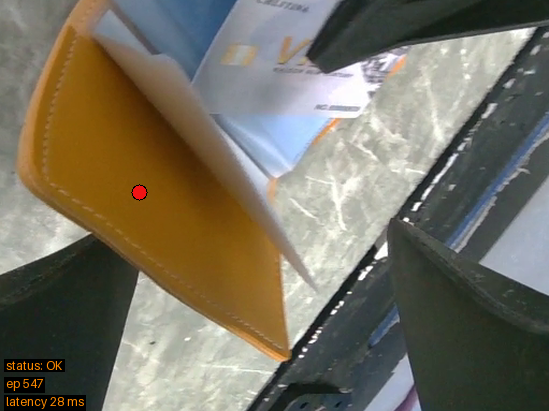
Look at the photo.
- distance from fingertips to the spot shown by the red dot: 52 millimetres
